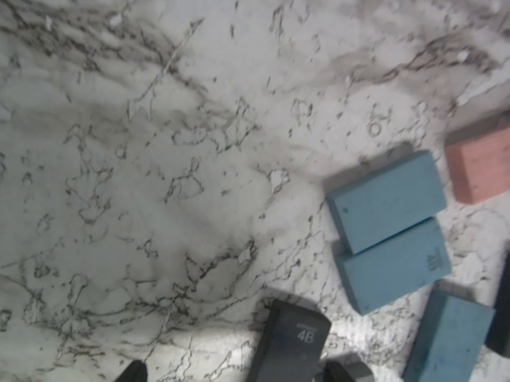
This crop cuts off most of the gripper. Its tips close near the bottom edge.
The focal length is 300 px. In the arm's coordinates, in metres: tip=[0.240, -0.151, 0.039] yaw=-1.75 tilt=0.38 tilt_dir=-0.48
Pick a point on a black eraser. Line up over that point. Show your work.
Black eraser: at (286, 358)
Where the gripper would land: (221, 323)
Gap right in the picture ≈ 0.026 m
Gap up in the picture ≈ -0.011 m
Picture right, in the arm's axes = (cos(yaw), sin(yaw)) = (cos(-1.75), sin(-1.75)) = (-0.178, -0.984)
Picture up, in the arm's axes = (-sin(yaw), cos(yaw)) = (0.984, -0.178)
Move = gap right · picture right + gap up · picture up = 0.026 · (-0.178, -0.984) + (-0.011) · (0.984, -0.178) = (-0.015, -0.024) m
New position = tip + move = (0.240, -0.151) + (-0.015, -0.024) = (0.225, -0.175) m
Length of the move = √((-0.015)² + (-0.024)²) = 0.028 m
Lined up to begin with (within 0.02 m)? 0.028 ≥ 0.02, so no
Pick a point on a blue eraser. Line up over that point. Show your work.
Blue eraser: at (375, 208)
Where the gripper would land: (221, 323)
Gap right in the picture ≈ 0.061 m
Gap up in the picture ≈ 0.048 m
Picture right, in the arm's axes = (cos(yaw), sin(yaw)) = (cos(-1.75), sin(-1.75)) = (-0.178, -0.984)
Picture up, in the arm's axes = (-sin(yaw), cos(yaw)) = (0.984, -0.178)
Move = gap right · picture right + gap up · picture up = 0.061 · (-0.178, -0.984) + 0.048 · (0.984, -0.178) = (0.036, -0.069) m
New position = tip + move = (0.240, -0.151) + (0.036, -0.069) = (0.276, -0.220) m
Length of the move = √(0.036² + (-0.069)²) = 0.078 m
Lined up to begin with (within 0.02 m)? 0.078 ≥ 0.02, so no
